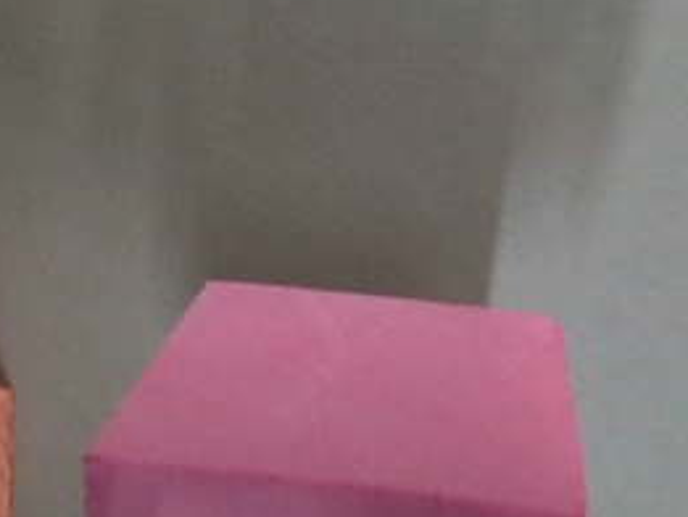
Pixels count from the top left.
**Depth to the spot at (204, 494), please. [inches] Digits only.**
5

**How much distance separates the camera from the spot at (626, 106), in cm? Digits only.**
21

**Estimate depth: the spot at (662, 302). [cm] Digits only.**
22

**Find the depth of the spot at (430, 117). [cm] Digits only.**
21

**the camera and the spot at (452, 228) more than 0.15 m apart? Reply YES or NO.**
YES.

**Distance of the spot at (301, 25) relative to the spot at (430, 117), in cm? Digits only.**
3

